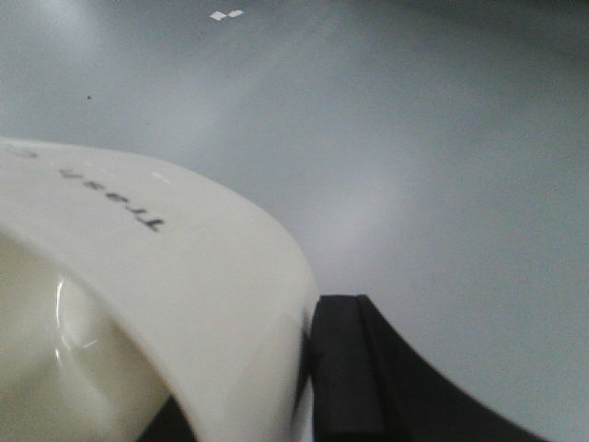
For the surface at [20, 421] versus the surface at [164, 226], the deeper object is the surface at [20, 421].
Between the surface at [257, 329] and the surface at [179, 185], the lens is nearest to the surface at [257, 329].
In camera coordinates, the surface at [311, 386] has a depth of 10 centimetres.
Of the surface at [137, 420] and the surface at [78, 215], the shallower in depth is the surface at [78, 215].
